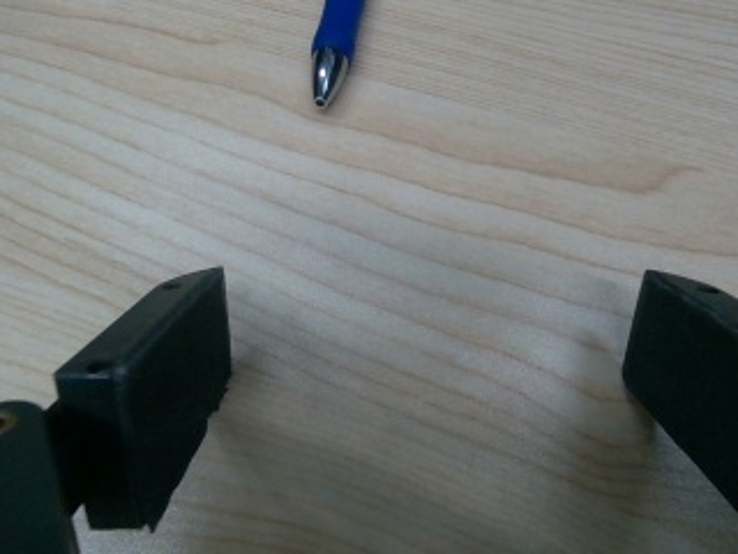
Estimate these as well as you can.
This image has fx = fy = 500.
depth of the spot at <351, 72>	0.142 m
farther of the spot at <556, 294> and the spot at <229, 84>	the spot at <229, 84>
Euclidean the spot at <603, 241>–the spot at <556, 294>	0.019 m
the spot at <736, 326> vs the spot at <589, 412> closest	the spot at <736, 326>
the spot at <289, 442> distance to camera	0.098 m
